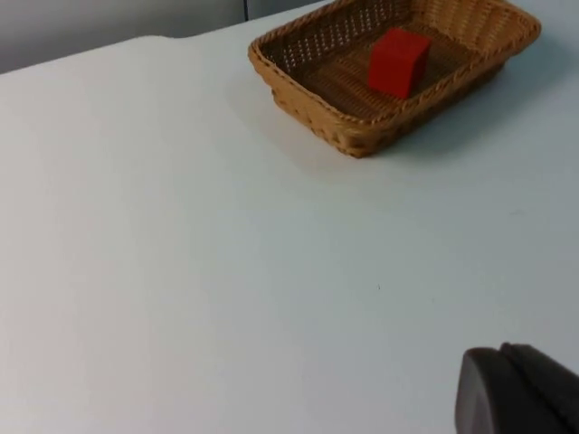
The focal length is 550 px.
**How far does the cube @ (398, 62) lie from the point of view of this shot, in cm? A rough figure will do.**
59 centimeters

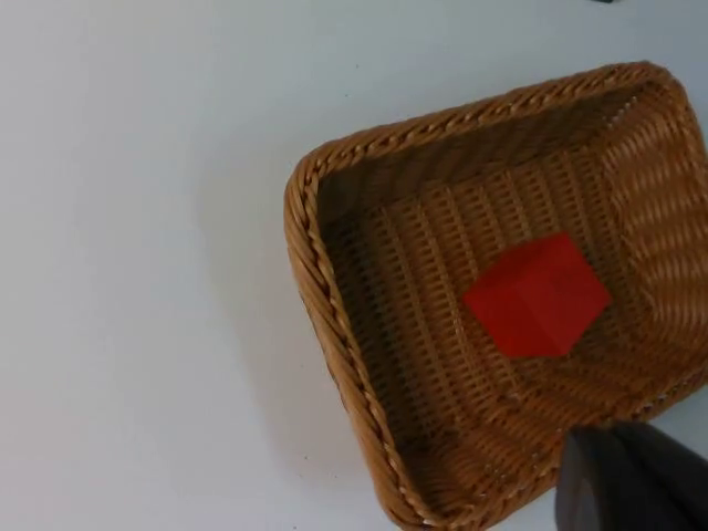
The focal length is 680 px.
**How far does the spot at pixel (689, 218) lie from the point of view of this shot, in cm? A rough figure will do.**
44 centimeters

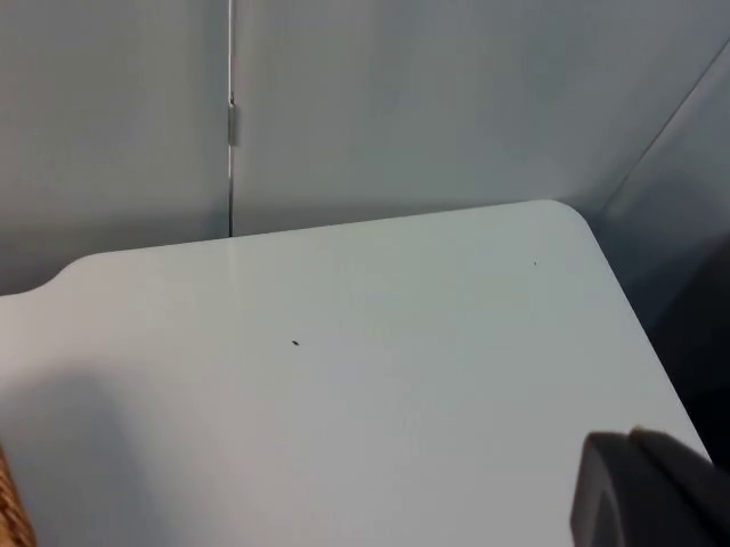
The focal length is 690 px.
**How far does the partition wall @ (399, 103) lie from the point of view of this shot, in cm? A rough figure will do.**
55 centimeters

